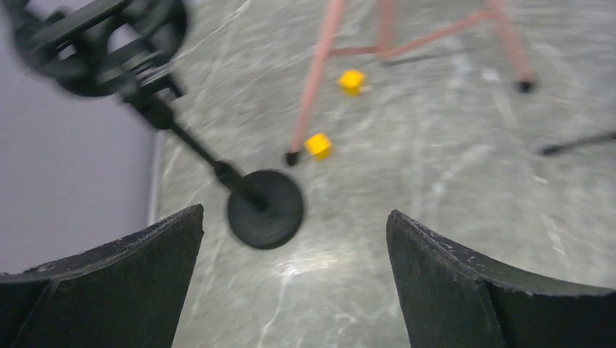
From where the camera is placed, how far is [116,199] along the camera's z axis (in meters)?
0.437

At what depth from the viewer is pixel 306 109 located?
0.384 metres

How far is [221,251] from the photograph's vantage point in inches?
16.56

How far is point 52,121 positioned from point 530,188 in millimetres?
573

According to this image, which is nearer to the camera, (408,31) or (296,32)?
(408,31)

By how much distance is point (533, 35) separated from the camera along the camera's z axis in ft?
1.492

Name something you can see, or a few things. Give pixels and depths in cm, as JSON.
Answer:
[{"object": "shock-mount stand", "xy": [264, 209], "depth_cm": 41.0}]

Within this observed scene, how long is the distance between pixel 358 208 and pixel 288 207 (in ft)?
0.301

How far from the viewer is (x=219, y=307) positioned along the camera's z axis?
39.6cm

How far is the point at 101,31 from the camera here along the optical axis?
0.171m

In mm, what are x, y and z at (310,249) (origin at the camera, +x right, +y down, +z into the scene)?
(4, 94, 402)

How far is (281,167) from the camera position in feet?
1.473

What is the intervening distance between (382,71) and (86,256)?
466mm

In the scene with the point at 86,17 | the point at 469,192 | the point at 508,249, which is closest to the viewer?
the point at 86,17

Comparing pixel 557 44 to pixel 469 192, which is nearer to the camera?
pixel 469 192

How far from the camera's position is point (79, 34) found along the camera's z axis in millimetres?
168

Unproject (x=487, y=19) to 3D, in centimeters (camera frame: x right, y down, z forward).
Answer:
(27.8, -24.1, 47.8)

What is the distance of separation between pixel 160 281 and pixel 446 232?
354 millimetres
